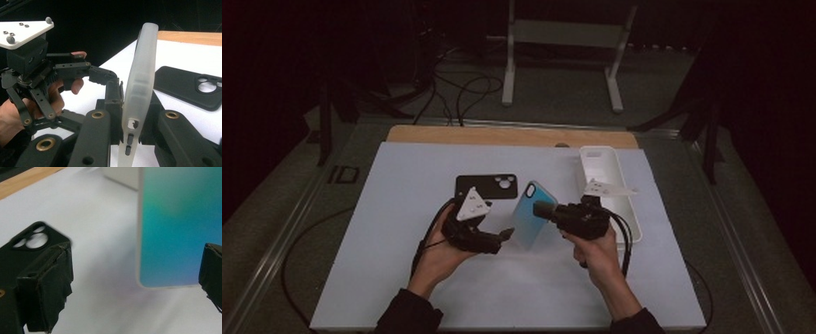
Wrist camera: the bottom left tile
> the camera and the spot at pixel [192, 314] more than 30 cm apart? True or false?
false
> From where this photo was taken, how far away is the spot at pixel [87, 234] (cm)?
28.2
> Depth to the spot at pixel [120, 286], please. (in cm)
22.7
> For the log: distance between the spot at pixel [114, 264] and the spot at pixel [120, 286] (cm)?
3.3
